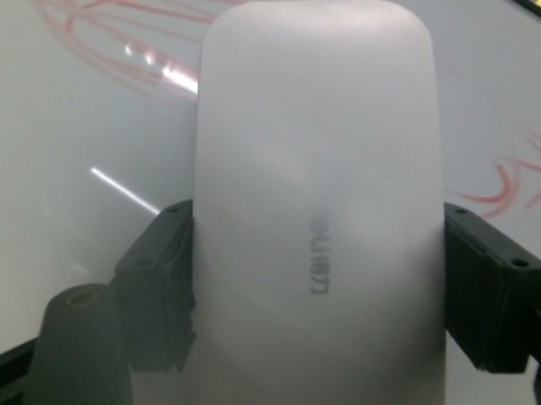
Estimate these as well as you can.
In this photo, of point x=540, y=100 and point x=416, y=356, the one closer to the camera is point x=416, y=356.
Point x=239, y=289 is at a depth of 3.3 in.
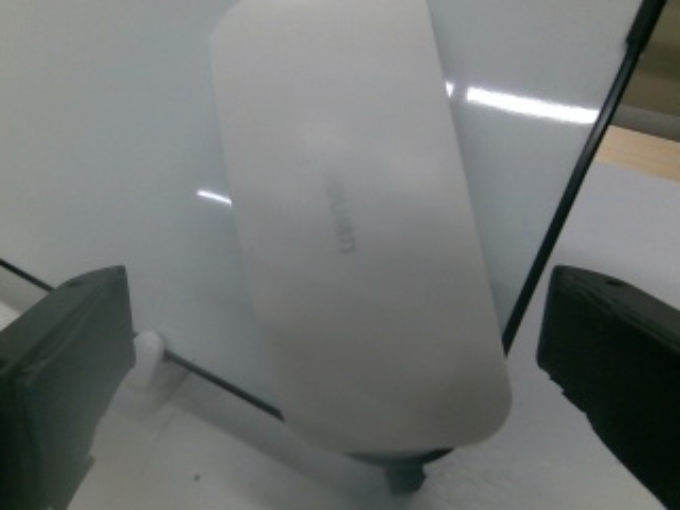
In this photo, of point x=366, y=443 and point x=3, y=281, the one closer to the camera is point x=366, y=443.
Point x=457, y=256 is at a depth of 4.8 in.
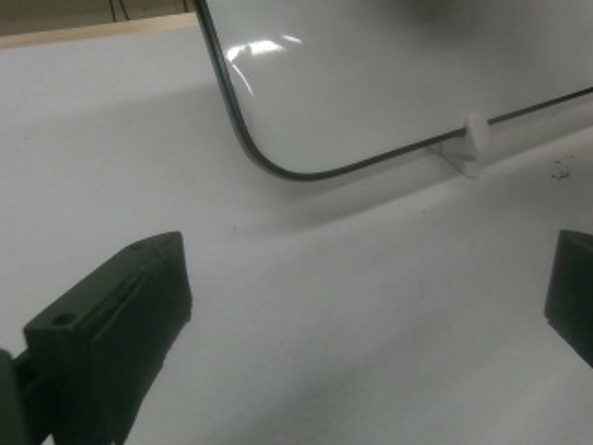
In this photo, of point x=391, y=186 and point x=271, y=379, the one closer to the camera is point x=271, y=379.
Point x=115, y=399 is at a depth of 2.8 in.
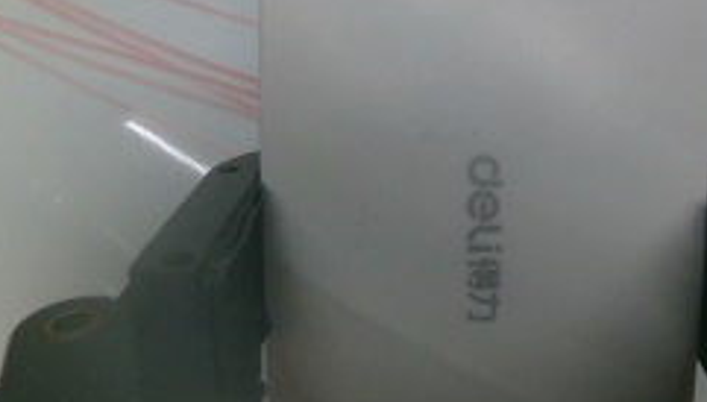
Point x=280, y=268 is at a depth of 3.5 in.
